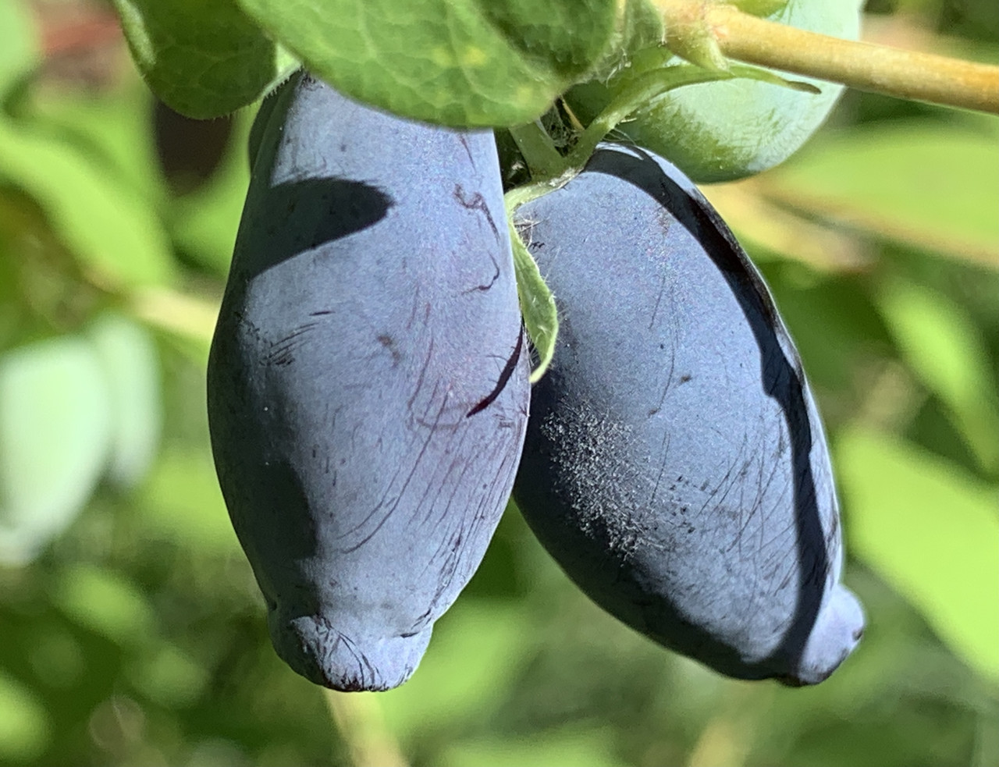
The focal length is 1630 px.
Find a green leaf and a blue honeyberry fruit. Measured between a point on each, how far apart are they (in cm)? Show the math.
Green leaf: pixel (531, 285), depth: about 6.2 cm
Blue honeyberry fruit: pixel (367, 378), depth: about 5.7 cm
Gap in the image plane: about 0.7 cm
Depth gap = 6.2 - 5.7 = 0.5 cm
Distance = sqrt(gap in the image plane^2 + depth gap^2) = sqrt(0.7^2 + 0.5^2) = 0.9 cm
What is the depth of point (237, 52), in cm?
6.5
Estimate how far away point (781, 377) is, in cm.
6.6
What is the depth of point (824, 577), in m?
0.069
